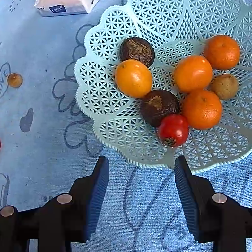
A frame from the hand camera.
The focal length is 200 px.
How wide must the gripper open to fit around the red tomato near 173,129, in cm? 2.7
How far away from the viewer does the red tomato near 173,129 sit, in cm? 16.5
